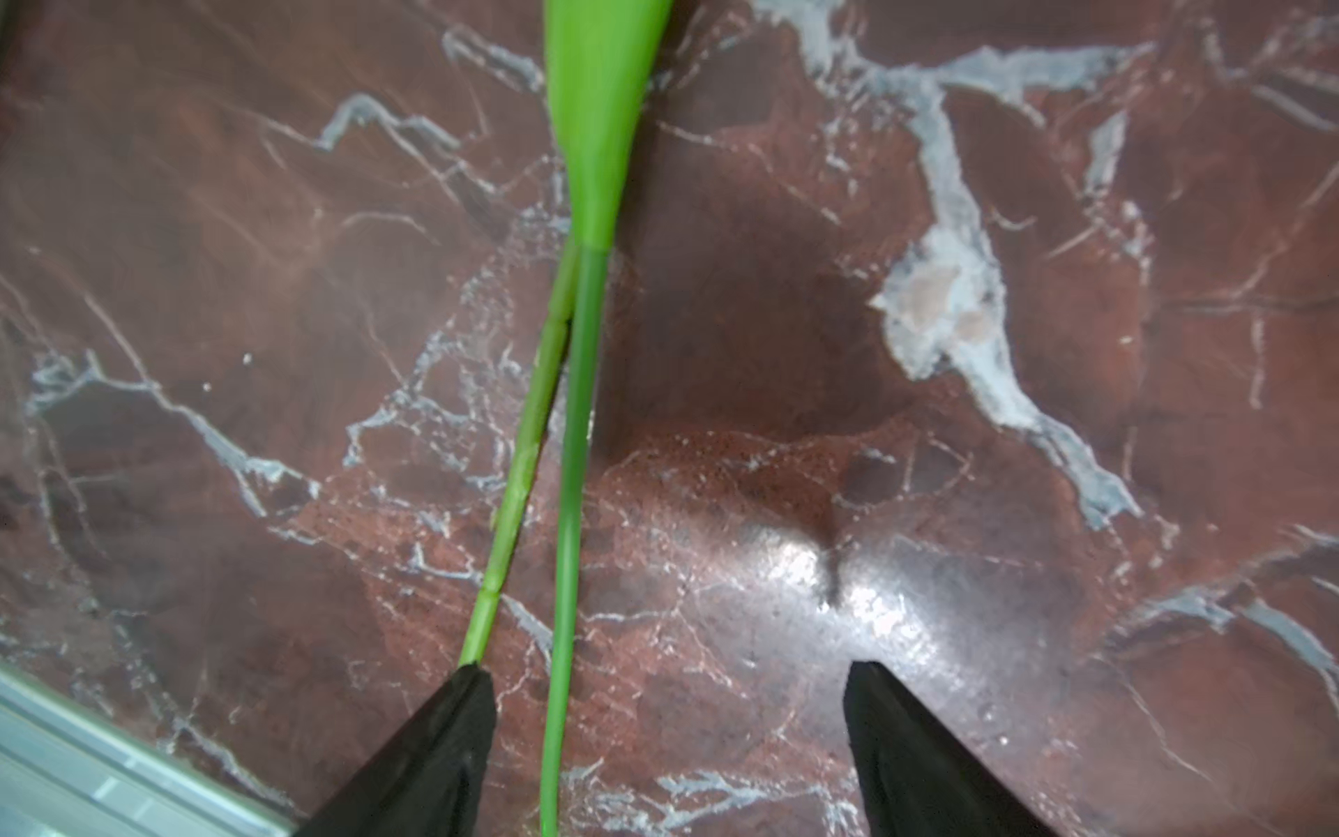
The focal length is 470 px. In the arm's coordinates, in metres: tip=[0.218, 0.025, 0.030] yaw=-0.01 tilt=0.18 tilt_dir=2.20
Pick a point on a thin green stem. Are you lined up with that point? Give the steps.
Thin green stem: at (574, 448)
Spot straight below the gripper: (678, 608)
Gap right in the image ~ -0.022 m
Gap up in the image ~ 0.040 m
Image right, in the arm's axes = (cos(yaw), sin(yaw)) = (cos(-0.01), sin(-0.01)) = (1.000, -0.010)
Image up, in the arm's axes = (-sin(yaw), cos(yaw)) = (0.010, 1.000)
Move = gap right * image right + gap up * image up = -0.022 * (1.000, -0.010) + 0.040 * (0.010, 1.000) = (-0.022, 0.040) m
Goal = tip + move = (0.218, 0.025) + (-0.022, 0.040) = (0.196, 0.065) m
Distance to move = sqrt((-0.022)**2 + 0.040**2) = 0.046 m
Lined up (within 0.02 m)? 0.046 >= 0.02, so no
